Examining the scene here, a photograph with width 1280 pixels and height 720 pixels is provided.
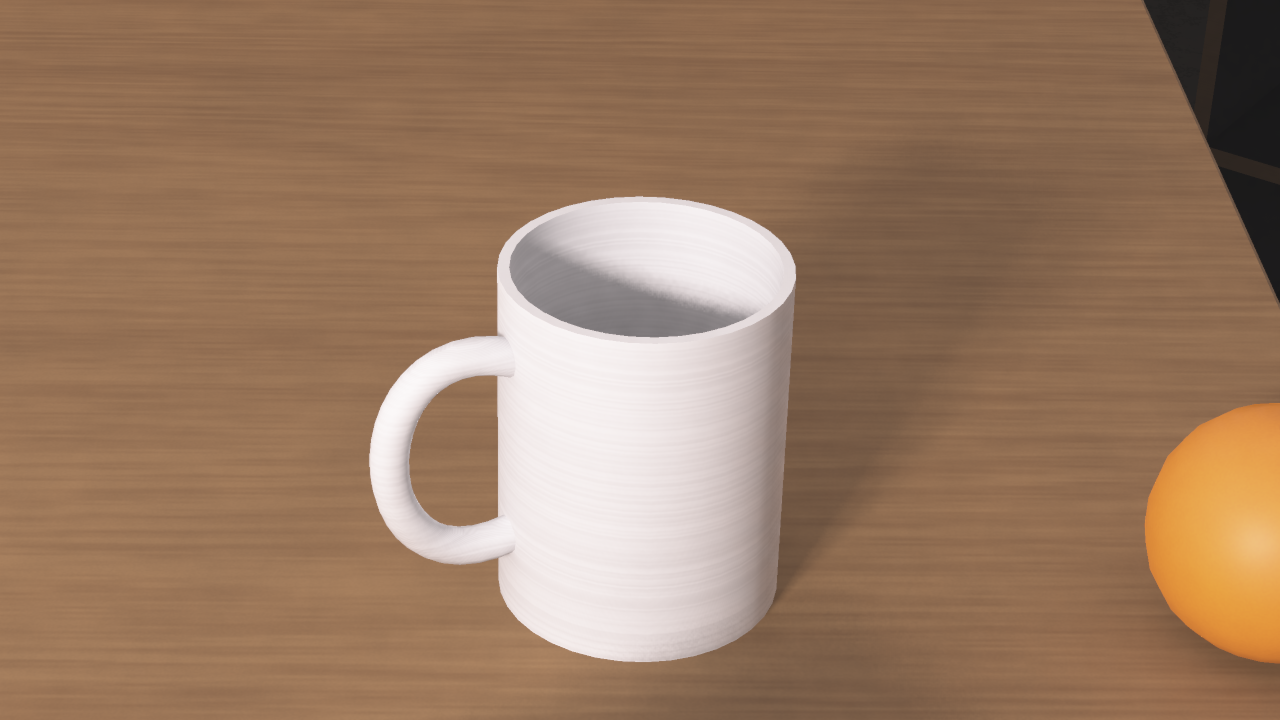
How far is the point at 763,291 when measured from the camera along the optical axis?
2.298 ft

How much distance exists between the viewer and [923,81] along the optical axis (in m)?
1.00

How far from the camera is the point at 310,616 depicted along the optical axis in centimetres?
71.0

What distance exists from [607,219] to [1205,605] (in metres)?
0.18

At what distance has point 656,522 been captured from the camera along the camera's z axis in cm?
67.4

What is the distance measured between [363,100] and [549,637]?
12.94 inches

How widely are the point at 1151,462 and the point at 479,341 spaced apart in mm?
224

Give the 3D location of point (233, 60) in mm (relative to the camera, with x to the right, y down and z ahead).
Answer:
(-152, -112, 1001)

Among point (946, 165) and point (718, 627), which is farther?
point (946, 165)

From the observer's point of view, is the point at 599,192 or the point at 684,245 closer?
the point at 684,245

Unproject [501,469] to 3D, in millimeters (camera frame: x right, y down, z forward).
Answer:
(-36, 29, 699)

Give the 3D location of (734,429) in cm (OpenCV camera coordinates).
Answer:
(2.4, 1.7, 66.8)

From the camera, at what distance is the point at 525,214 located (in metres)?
0.90

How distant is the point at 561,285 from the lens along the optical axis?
71.2 cm

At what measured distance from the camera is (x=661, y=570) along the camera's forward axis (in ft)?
2.24

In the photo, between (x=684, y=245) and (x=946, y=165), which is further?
(x=946, y=165)

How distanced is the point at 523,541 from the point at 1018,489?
158 mm

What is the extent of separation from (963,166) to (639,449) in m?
0.32

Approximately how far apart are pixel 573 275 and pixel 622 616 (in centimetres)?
9.3

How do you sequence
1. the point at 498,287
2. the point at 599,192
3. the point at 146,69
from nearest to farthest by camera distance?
the point at 498,287
the point at 599,192
the point at 146,69

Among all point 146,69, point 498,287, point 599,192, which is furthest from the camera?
point 146,69

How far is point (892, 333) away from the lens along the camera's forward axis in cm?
84.3

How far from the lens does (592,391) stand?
2.153ft
